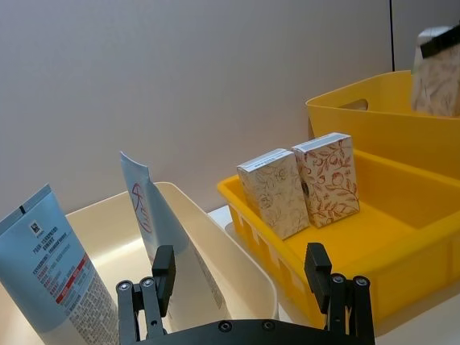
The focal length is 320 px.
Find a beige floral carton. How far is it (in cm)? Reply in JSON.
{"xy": [268, 177], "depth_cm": 35.4}
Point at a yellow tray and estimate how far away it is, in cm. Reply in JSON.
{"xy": [413, 239], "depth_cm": 22.8}
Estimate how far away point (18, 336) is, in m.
0.347
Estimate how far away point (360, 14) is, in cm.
50.6
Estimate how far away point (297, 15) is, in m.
0.470
